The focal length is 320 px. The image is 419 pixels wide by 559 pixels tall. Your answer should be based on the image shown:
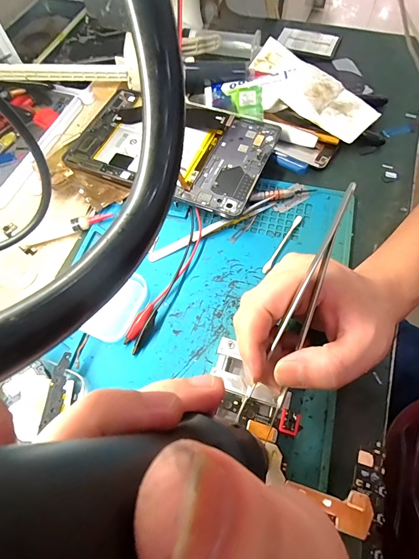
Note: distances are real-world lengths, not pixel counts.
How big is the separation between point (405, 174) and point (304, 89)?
0.14 metres

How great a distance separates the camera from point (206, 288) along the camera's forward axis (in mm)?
286

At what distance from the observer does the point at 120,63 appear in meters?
0.37

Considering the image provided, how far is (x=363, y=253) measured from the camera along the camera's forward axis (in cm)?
29.5

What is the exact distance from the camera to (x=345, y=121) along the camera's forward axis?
1.130 ft

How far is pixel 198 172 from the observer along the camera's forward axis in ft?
1.06

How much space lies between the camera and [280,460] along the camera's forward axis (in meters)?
0.20

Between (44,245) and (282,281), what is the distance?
0.25m

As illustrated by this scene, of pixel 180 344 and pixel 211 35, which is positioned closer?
pixel 180 344

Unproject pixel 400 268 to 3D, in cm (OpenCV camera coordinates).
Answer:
(13.7, -0.8, 22.8)

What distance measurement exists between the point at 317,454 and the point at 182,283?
0.17 m

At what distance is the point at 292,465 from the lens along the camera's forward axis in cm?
22.2

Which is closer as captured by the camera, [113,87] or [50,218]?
[50,218]

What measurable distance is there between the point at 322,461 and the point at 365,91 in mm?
402

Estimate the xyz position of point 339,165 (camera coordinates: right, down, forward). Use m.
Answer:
(0.139, -0.122, 0.340)

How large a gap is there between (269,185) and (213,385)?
265 mm

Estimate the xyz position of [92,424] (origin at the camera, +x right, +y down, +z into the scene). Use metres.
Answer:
(-0.029, 0.036, 0.079)

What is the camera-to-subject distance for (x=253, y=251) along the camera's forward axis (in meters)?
0.30

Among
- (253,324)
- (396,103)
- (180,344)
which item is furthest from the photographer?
(396,103)

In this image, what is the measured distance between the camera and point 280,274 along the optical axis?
184mm

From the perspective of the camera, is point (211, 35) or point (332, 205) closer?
point (332, 205)

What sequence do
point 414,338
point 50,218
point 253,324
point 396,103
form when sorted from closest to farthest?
point 253,324 → point 50,218 → point 396,103 → point 414,338

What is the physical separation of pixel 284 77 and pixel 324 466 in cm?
38.4
